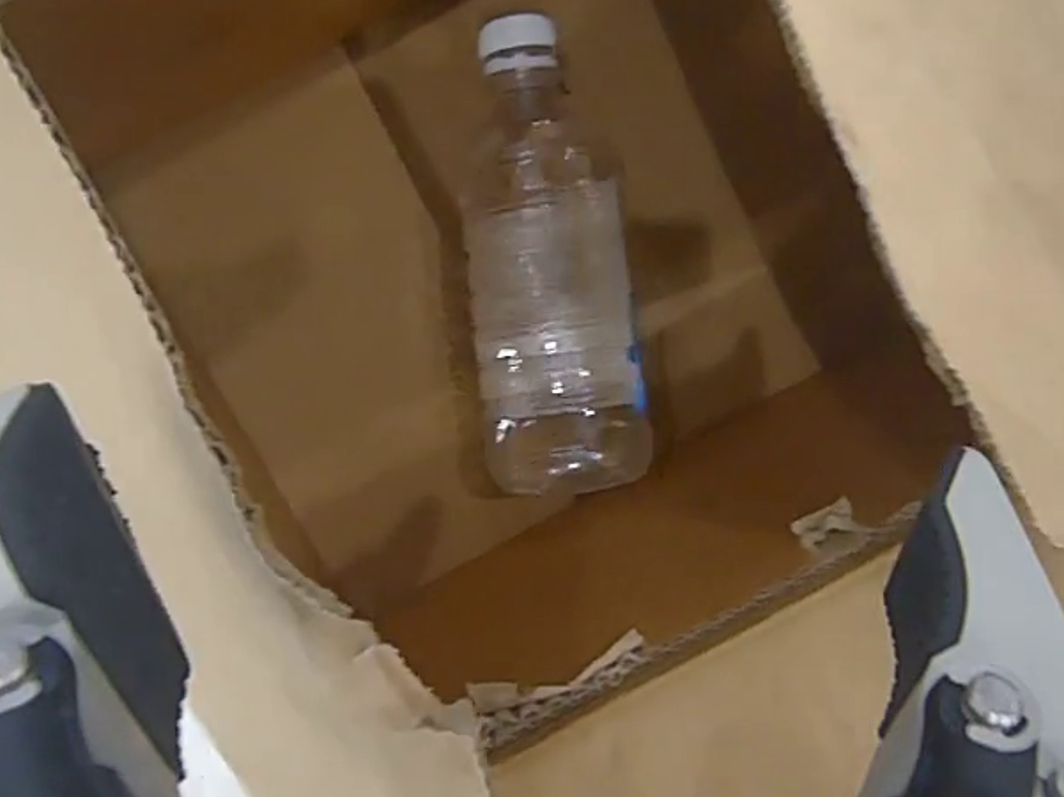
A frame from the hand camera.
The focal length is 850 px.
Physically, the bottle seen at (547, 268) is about 18.1 centimetres in length.
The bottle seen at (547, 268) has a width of 6.2 centimetres.
